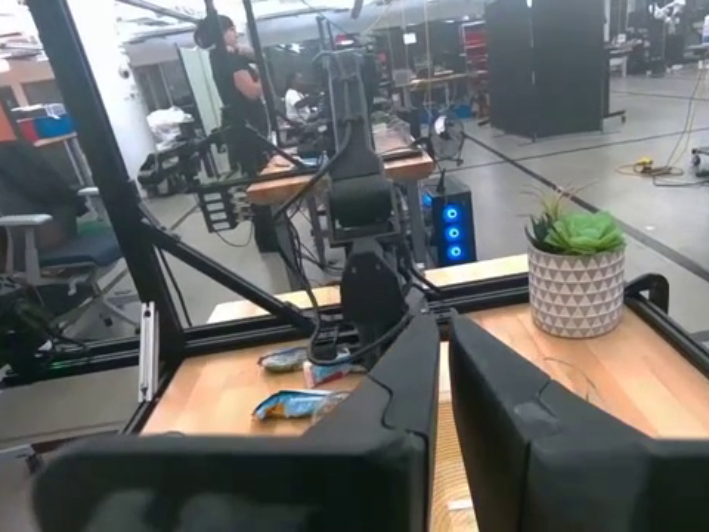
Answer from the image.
The depth of point (585, 141) is 5.19 meters.
The camera's distance to point (2, 426) comes out to 2.24 meters.
In terms of distance to the camera, between point (519, 154) and point (638, 265) the larger belongs to point (519, 154).
The estimated depth of point (548, 386) from the camera is 0.07 meters.
The camera's distance to point (522, 435) comes out to 0.06 meters.
A string stretched from point (2, 426) to point (519, 154) would measure 4.95 meters.
